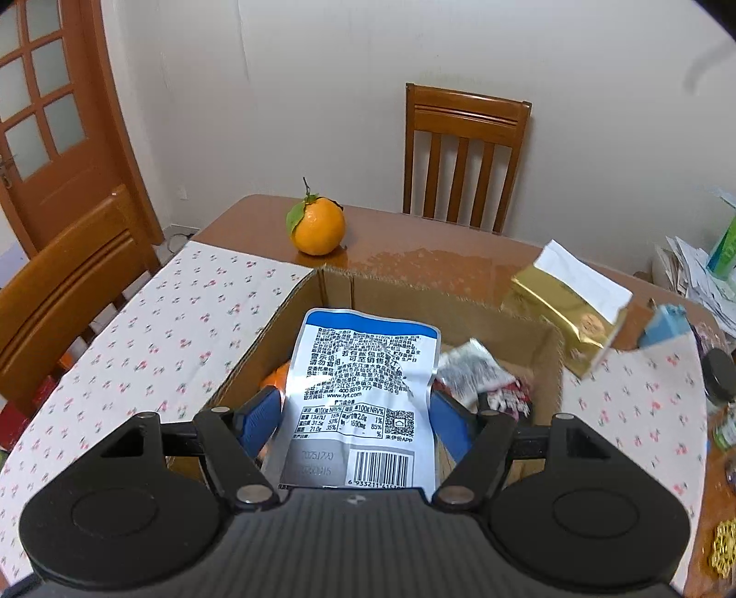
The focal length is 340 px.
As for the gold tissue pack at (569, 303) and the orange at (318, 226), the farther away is the orange.
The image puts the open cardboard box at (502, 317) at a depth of 304 mm.
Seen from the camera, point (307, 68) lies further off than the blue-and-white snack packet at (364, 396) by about 831 mm.
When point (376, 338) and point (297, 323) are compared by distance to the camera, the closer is point (376, 338).
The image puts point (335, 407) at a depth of 136 mm.
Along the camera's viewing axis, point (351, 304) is 365 mm out.
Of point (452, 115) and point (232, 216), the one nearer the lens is point (232, 216).
